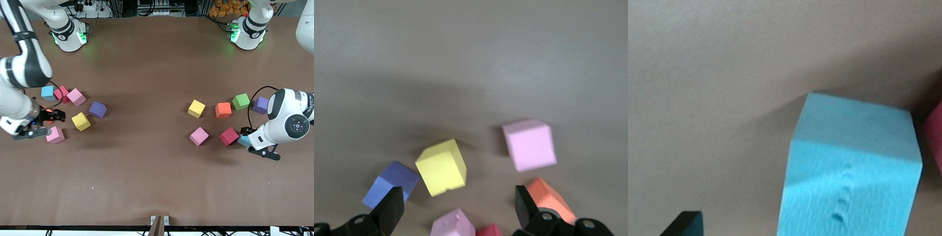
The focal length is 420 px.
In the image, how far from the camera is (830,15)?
218 millimetres

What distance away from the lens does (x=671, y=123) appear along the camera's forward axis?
0.258m

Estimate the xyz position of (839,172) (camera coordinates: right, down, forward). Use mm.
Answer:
(24, 24, 186)

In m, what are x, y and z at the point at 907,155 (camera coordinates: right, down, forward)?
(0.055, 0.017, 0.183)

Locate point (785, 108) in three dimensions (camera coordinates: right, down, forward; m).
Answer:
(0.001, -0.006, 0.243)

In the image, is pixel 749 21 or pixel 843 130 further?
pixel 749 21

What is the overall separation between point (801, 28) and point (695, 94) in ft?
0.240

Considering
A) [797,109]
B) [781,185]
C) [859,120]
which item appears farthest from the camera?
[781,185]

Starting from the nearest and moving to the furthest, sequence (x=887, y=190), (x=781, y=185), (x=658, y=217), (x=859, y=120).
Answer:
(x=887, y=190), (x=859, y=120), (x=781, y=185), (x=658, y=217)

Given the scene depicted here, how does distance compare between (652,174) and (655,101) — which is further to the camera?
(652,174)

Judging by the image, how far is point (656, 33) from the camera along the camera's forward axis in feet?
0.780

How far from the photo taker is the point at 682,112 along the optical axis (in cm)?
25.5

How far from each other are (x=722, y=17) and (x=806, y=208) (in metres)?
0.111

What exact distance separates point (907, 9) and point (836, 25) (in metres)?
0.039

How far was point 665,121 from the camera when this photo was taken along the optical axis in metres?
0.258

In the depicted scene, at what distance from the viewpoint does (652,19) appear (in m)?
0.235

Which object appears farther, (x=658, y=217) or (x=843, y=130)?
(x=658, y=217)

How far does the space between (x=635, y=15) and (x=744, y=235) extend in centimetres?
15.1

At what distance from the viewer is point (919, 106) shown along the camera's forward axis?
0.230 metres

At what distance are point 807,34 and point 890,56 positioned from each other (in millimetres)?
47

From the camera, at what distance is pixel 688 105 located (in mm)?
252

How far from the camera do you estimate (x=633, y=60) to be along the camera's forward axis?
0.246 m
